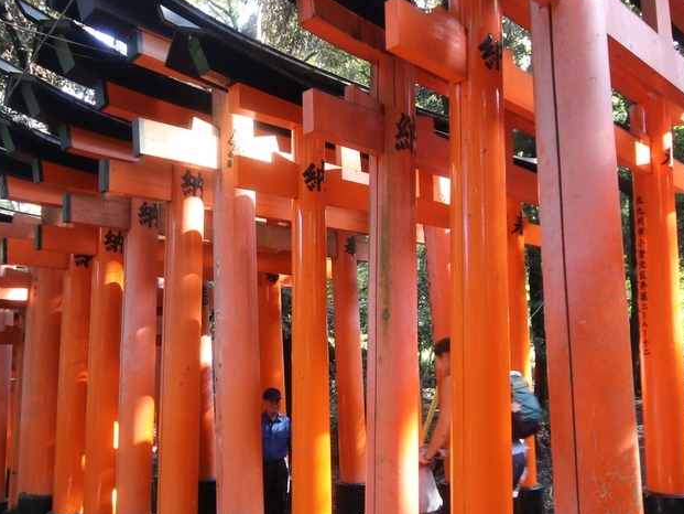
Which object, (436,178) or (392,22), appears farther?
(436,178)

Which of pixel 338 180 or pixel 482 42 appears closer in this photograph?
pixel 482 42

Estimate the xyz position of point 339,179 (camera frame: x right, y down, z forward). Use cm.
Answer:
(-3, -56, 543)

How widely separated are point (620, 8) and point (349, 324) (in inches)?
145

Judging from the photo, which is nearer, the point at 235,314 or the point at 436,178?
the point at 235,314

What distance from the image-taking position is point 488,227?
11.8 feet

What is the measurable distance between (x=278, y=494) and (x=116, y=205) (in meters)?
3.05

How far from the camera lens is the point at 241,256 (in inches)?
199

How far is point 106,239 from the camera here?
21.8 ft

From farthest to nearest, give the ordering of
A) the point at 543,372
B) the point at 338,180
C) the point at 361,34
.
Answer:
1. the point at 543,372
2. the point at 338,180
3. the point at 361,34

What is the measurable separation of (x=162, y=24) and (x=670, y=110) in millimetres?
3946

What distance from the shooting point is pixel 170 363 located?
5.39 m

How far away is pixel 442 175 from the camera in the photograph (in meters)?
5.35

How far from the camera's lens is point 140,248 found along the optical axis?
6.32m

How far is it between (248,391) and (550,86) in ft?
9.00

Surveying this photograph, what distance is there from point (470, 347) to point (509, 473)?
63 centimetres

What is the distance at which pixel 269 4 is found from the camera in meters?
12.6

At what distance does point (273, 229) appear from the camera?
7.20 meters

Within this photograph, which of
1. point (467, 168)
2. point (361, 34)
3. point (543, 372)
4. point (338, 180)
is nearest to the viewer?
point (467, 168)

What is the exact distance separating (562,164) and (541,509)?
12.3 ft

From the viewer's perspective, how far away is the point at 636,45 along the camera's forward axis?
4.03 meters

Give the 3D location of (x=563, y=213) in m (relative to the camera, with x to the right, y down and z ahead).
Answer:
(0.96, -0.18, 3.31)

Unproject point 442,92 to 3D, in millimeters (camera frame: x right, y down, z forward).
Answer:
(610, -1013, 4702)
